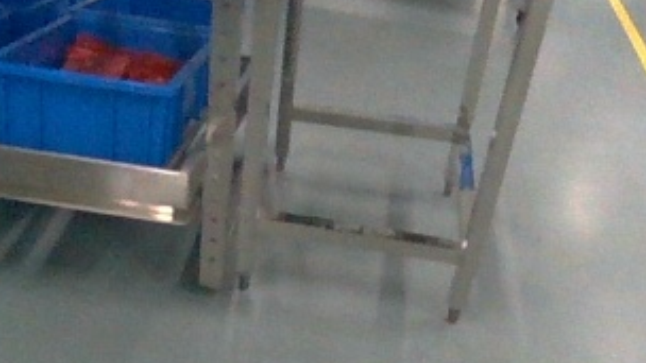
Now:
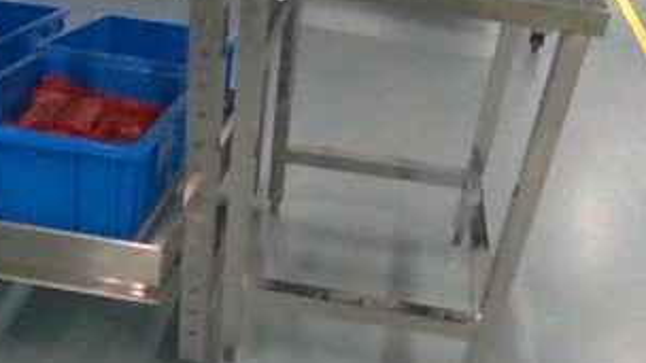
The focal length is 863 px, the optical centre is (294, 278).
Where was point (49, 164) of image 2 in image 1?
[91, 102]
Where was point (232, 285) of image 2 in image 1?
[247, 218]
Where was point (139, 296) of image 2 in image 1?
[168, 218]
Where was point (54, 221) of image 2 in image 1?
[94, 154]
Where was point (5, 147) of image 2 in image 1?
[53, 87]
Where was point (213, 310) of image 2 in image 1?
[229, 242]
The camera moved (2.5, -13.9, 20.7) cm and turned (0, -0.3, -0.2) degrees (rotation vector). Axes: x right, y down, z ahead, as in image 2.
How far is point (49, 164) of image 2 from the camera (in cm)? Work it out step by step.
Match in image 1: (91, 102)
Lens distortion: small
Without the rotation = (91, 102) rotated by (0, 0.3, 0.2) degrees = (96, 102)
Shift in y = 102 − 164 = -62 px
Pixels from centre = 102 − 278 = -176 px
Depth = (focal length × move down − pixels from centre × move ahead) ÷ shift = (863 × (-13.9) − (-176) × 20.7) ÷ (-62) = (-11995.7 − (-3643.2)) ÷ (-62) = -8352.5 ÷ (-62) = 134.7 cm
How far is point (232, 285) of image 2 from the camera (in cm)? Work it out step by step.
Match in image 1: (247, 218)
Lens distortion: small
Without the rotation = (247, 218) rotated by (0, 0.3, 0.2) degrees = (252, 218)
Shift in y = 218 − 285 = -67 px
Pixels from centre = 218 − 278 = -60 px
Depth = (focal length × move down − pixels from centre × move ahead) ÷ shift = (863 × (-13.9) − (-60) × 20.7) ÷ (-67) = (-11995.7 − (-1242)) ÷ (-67) = -10753.7 ÷ (-67) = 160.5 cm
